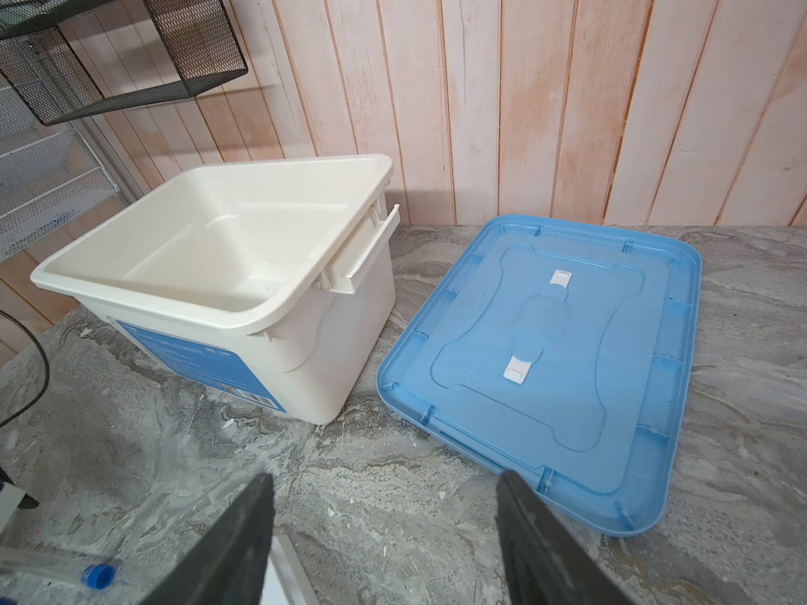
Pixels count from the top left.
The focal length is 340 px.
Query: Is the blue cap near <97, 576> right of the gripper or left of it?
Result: Left
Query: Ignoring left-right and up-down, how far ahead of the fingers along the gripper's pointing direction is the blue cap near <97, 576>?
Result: 9.2 centimetres
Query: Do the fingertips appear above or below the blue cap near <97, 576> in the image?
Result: Above
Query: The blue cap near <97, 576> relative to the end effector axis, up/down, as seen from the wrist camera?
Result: 23.2 centimetres down
